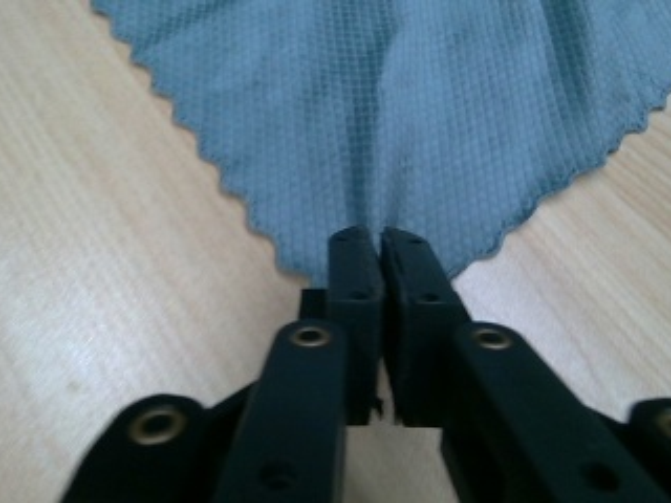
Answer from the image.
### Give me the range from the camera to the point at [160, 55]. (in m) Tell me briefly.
0.140 m.

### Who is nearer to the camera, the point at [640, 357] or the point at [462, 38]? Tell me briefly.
The closer one is the point at [640, 357].

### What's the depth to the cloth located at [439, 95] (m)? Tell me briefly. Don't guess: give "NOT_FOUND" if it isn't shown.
It's about 0.134 m away.

